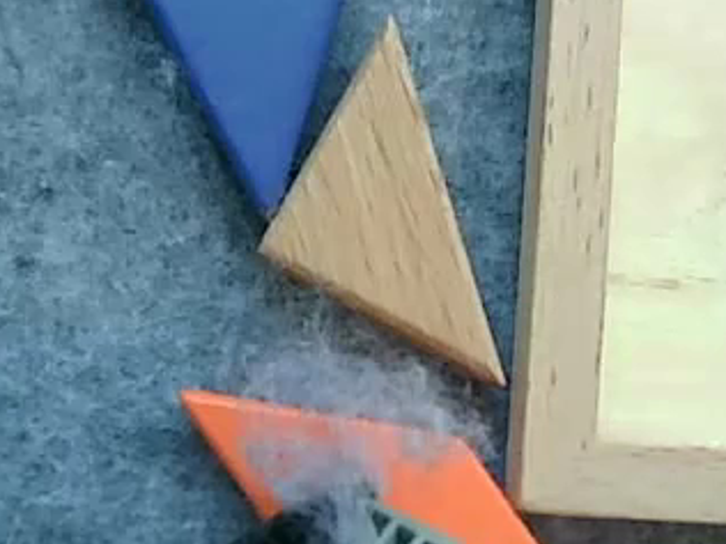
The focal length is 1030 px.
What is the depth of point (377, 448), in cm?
12.5
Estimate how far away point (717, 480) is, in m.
0.13
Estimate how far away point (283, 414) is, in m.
0.12
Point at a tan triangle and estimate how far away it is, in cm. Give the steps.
Location: (368, 230)
Edge pixels: (267, 257), (449, 201)
Size in pixels = √((449 − 267)² + (257 − 201)²) = 190 px
Physical size ≈ 2.3 cm
Depth = focal length × physical size / size in pixels = 1030 × 2.3 / 190 = 12.5 cm
